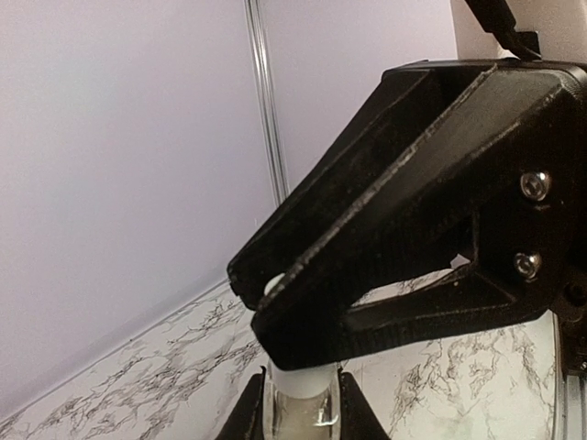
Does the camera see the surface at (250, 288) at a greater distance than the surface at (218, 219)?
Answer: No.
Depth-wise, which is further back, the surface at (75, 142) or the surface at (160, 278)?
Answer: Given the surface at (75, 142) and the surface at (160, 278), the farther one from the lens is the surface at (160, 278).
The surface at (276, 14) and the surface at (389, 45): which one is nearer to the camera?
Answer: Measured from the camera, the closer of the surface at (276, 14) and the surface at (389, 45) is the surface at (389, 45).
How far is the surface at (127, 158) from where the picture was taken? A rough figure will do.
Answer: The surface at (127, 158) is at a depth of 54 centimetres.
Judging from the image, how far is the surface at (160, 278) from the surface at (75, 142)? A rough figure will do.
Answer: The actual distance between the surface at (160, 278) and the surface at (75, 142) is close to 34 centimetres.
